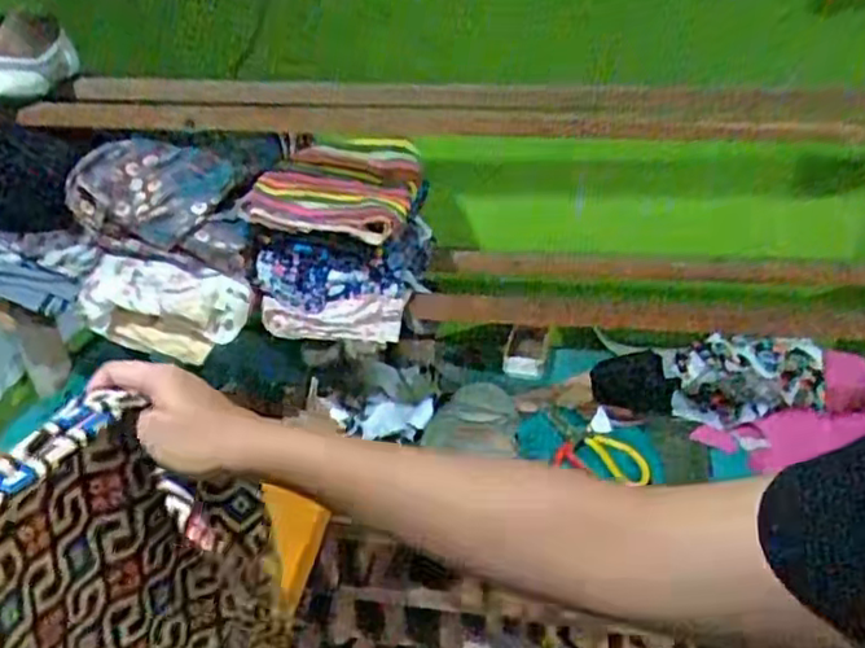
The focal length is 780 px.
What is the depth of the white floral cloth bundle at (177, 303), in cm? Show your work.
Endpoints: (82, 284), (242, 329)
Physical size ≈ 21.1 cm
Size in the image = sqrt((242 - 82)^2 + (329 - 284)^2) = 166 px
Distance = focal length * physical size / size in the image = 780 * 21.1 / 166 = 99.1 cm
